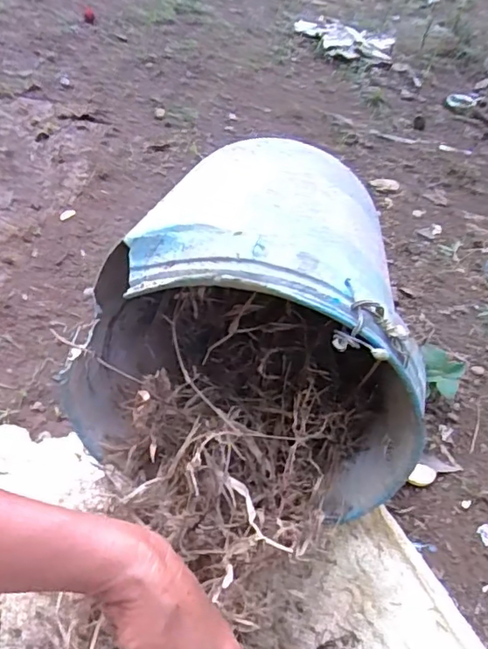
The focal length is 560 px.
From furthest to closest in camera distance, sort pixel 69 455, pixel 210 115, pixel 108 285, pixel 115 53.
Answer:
pixel 115 53
pixel 210 115
pixel 69 455
pixel 108 285

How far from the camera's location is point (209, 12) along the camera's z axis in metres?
1.678

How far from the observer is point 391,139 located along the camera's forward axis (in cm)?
118.3

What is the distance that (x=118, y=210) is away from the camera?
940 millimetres

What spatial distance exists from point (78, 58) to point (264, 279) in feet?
4.076

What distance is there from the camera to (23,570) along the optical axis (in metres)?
0.284

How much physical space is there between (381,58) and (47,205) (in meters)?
0.971

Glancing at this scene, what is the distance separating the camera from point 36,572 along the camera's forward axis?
28.6 cm

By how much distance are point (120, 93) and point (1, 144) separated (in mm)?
323

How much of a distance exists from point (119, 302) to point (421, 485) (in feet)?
1.209

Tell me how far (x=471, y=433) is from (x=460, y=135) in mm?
792

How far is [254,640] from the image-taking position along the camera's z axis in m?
0.476

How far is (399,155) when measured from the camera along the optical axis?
1123mm

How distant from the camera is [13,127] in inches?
44.48

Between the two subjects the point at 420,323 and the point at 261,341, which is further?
the point at 420,323

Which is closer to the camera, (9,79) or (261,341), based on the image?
(261,341)

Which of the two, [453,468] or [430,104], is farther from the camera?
[430,104]

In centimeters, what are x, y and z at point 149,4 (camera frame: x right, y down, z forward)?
(-31.2, -106.3, 184.5)

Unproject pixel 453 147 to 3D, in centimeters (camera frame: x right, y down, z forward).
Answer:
(43.8, -37.1, 115.9)

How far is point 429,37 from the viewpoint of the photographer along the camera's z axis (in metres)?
1.468

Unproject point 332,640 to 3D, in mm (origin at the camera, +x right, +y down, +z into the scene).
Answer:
(77, 275, 484)

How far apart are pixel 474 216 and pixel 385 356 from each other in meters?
0.710

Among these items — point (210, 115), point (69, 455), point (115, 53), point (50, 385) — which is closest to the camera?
point (69, 455)
